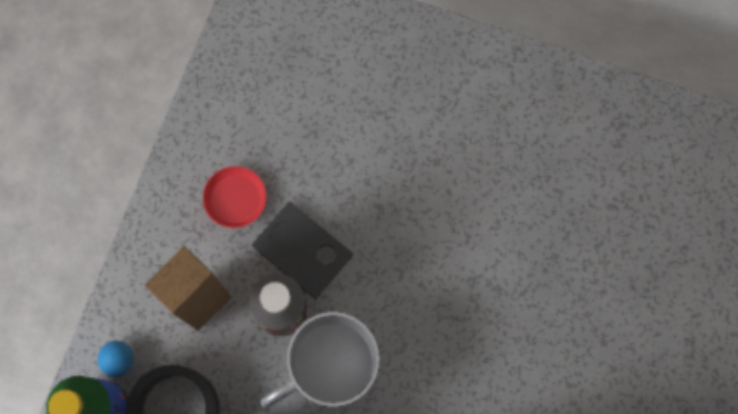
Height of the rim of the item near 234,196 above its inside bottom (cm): 1.2
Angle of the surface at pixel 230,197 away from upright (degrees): 90
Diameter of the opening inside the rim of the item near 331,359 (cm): 9.1
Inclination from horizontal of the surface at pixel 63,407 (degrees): 0
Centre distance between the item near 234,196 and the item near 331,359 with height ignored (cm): 22.3
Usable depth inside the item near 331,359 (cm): 8.4
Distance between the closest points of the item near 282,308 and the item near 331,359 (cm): 0.6
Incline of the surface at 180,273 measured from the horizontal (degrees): 0
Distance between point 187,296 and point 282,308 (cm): 10.8
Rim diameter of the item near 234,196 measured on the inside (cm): 7.2
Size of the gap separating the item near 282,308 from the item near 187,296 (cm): 3.0
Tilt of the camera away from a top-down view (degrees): 12
